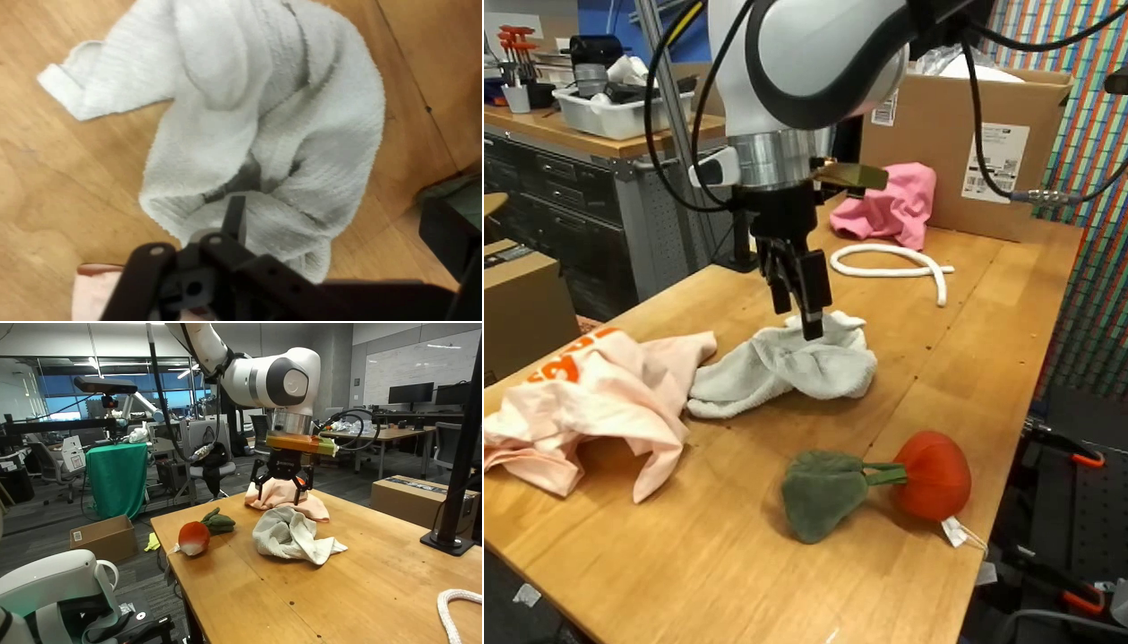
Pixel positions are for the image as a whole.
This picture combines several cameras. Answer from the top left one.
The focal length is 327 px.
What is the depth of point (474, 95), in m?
0.275
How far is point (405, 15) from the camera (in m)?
0.246
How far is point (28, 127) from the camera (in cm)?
21.0
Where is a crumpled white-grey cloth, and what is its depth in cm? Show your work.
Location: (272, 134)
Opposite edges: (45, 68), (374, 158)
Size in the image = sqrt((374 - 45)^2 + (158 - 68)^2) = 341 px
Physical size ≈ 21.4 cm
Depth = focal length * physical size / size in the image = 327 * 21.4 / 341 = 20.5 cm
